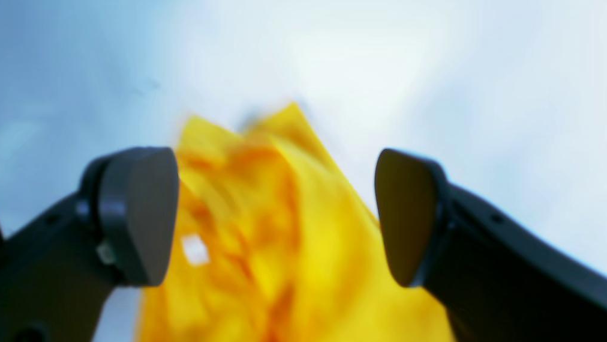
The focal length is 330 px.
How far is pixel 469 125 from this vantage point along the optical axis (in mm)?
281

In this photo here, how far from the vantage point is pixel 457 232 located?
0.073 meters

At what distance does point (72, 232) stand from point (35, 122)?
0.345 meters

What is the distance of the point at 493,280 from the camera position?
65 millimetres

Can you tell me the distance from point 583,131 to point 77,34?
481mm

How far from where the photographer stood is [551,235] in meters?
0.252

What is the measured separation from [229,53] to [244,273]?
0.209 meters

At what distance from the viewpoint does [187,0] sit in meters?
0.343

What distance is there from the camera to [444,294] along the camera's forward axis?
0.256 feet

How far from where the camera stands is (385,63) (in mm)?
303

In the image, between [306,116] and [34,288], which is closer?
[34,288]

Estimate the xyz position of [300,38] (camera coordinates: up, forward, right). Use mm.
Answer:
(125, 318, -4)

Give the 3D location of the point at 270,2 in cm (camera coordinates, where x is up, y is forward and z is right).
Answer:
(16.7, 33.3, -3.4)

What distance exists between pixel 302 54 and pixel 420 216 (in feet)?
0.858

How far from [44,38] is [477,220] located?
0.451 metres

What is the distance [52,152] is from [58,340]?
1.059 feet

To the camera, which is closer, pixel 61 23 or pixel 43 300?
pixel 43 300

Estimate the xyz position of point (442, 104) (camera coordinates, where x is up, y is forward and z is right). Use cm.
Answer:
(5.5, 28.8, 11.5)

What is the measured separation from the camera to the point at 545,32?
0.299 m

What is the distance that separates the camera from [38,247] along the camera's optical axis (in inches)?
2.18
